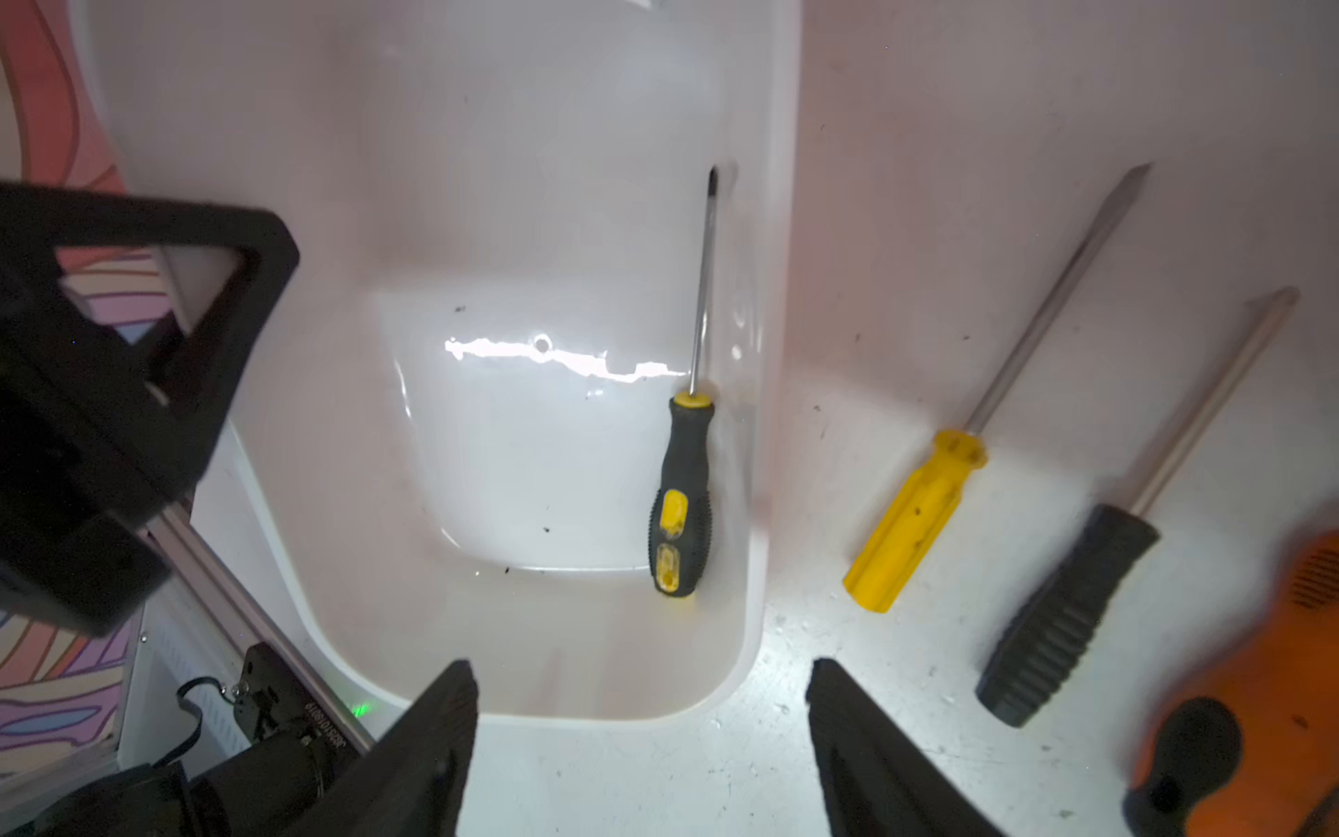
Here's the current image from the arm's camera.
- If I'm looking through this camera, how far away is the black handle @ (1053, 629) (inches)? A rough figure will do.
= 6
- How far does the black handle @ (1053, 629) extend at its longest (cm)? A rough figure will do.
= 7
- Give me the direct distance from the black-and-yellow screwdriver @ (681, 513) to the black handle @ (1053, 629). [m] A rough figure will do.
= 0.12
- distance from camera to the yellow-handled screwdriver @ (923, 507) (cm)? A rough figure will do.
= 16
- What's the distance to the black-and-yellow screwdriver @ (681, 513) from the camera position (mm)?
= 186
